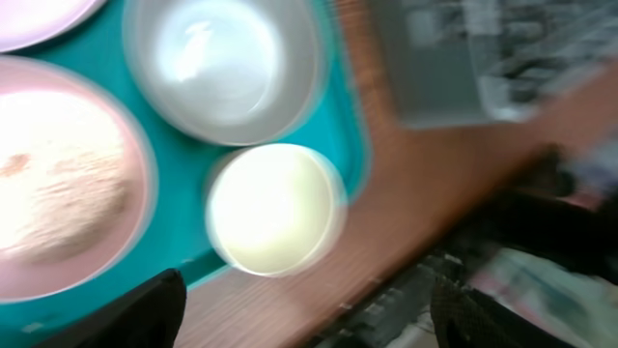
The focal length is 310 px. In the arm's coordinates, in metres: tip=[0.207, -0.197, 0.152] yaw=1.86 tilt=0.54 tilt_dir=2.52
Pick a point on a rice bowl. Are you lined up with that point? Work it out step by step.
Rice bowl: at (58, 193)
Where the gripper would land: (237, 213)
Gap right in the picture ≈ -0.096 m
Gap up in the picture ≈ 0.008 m
Picture right, in the arm's axes = (cos(yaw), sin(yaw)) = (cos(1.86), sin(1.86)) = (-0.285, 0.958)
Picture up, in the arm's axes = (-sin(yaw), cos(yaw)) = (-0.958, -0.285)
Move = gap right × picture right + gap up × picture up = -0.096 × (-0.285, 0.958) + 0.008 × (-0.958, -0.285) = (0.020, -0.094) m
Target = tip + move = (0.207, -0.197) + (0.020, -0.094) = (0.227, -0.291) m
Length of the move = √(0.020² + (-0.094)²) = 0.096 m
Lined up (within 0.02 m)? 0.096 ≥ 0.02, so no
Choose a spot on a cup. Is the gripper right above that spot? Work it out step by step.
Cup: at (275, 209)
Where the gripper would land: (237, 213)
Gap right in the picture ≈ 0.023 m
Gap up in the picture ≈ -0.001 m
Picture right, in the arm's axes = (cos(yaw), sin(yaw)) = (cos(1.86), sin(1.86)) = (-0.285, 0.958)
Picture up, in the arm's axes = (-sin(yaw), cos(yaw)) = (-0.958, -0.285)
Move = gap right × picture right + gap up × picture up = 0.023 × (-0.285, 0.958) + (-0.001) × (-0.958, -0.285) = (-0.006, 0.022) m
Target = tip + move = (0.207, -0.197) + (-0.006, 0.022) = (0.201, -0.175) m
Length of the move = √((-0.006)² + 0.022²) = 0.023 m
Lined up (within 0.02 m)? 0.023 ≥ 0.02, so no
